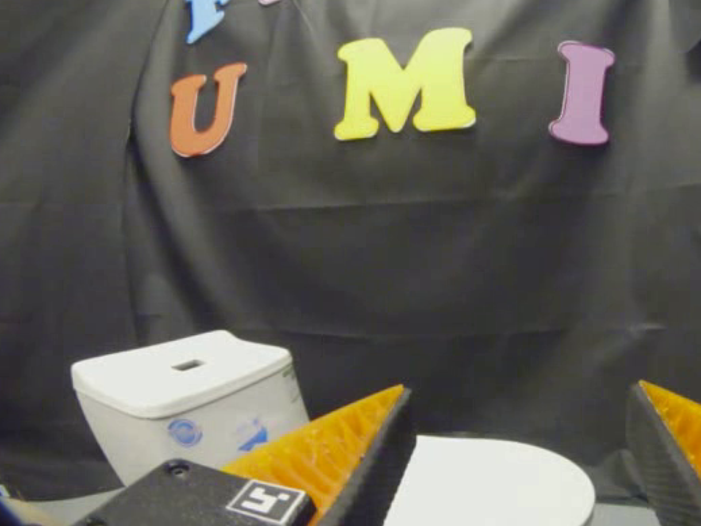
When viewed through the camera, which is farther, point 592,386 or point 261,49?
point 261,49

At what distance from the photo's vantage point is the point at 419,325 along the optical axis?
1164 mm

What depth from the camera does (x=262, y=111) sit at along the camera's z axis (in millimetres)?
1234

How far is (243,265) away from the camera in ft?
4.397

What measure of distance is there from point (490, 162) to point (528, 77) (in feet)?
0.904

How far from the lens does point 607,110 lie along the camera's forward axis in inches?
34.14

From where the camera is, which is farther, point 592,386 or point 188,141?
point 188,141

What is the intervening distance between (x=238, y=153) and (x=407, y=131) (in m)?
0.542

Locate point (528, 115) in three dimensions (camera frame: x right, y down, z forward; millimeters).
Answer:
(421, -420, 949)

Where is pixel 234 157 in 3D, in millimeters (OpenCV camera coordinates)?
(-384, -347, 1288)

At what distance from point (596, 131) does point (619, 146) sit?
0.075 m

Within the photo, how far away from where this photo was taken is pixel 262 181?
1.262 meters

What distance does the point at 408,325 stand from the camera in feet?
3.853

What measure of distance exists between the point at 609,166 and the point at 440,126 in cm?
44.5

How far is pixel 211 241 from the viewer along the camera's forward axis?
1.368m

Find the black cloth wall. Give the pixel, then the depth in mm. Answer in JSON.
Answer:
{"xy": [463, 269], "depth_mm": 1090}

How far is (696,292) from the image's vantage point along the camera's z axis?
0.763 meters
